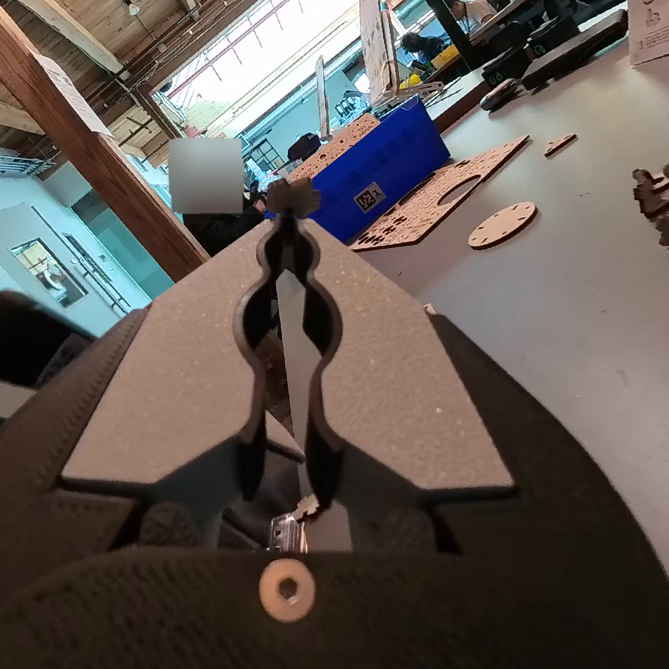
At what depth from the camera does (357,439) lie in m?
0.074

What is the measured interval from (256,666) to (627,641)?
1.53 inches

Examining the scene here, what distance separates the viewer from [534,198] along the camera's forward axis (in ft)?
1.211

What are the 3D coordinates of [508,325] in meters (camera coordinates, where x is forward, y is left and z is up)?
(0.260, -0.088, 0.010)

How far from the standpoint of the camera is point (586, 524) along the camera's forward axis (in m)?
0.068

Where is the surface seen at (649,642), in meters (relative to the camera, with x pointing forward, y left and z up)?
(0.059, -0.032, -0.031)

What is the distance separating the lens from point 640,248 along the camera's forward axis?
23.8 centimetres

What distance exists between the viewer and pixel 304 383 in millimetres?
376

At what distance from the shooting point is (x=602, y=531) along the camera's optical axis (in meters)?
0.067

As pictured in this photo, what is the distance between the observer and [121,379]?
78 millimetres

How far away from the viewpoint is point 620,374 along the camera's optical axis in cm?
19.0

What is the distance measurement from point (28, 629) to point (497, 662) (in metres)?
0.046

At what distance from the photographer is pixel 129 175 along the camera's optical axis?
1.912 m

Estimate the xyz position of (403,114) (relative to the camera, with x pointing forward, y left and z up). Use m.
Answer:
(0.638, -0.092, 0.318)

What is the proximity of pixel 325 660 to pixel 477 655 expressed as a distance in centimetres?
1.5
